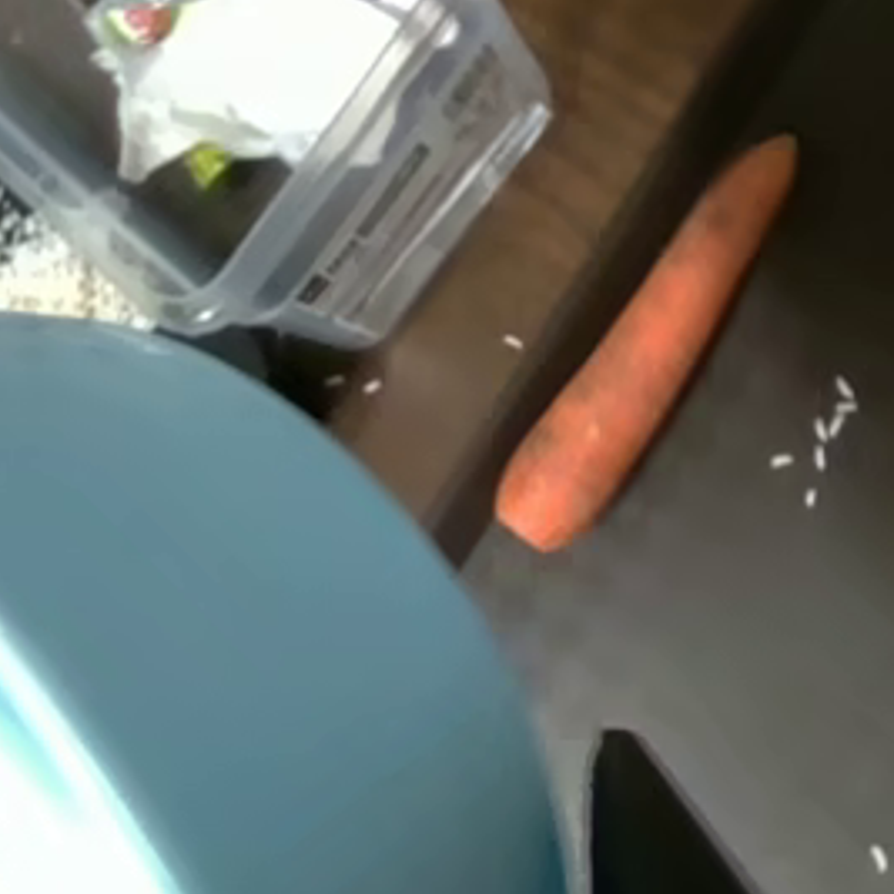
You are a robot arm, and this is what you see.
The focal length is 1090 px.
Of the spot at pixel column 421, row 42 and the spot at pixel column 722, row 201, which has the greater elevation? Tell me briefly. The one that's higher is the spot at pixel column 421, row 42.
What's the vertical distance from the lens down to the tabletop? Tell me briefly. The lens's height over the tabletop is 31.6 cm.
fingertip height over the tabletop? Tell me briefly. The fingertips are 22.5 cm off the tabletop.
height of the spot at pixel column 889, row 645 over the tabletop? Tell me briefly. Measured up from the tabletop, the spot at pixel column 889, row 645 is at 0.0 cm.
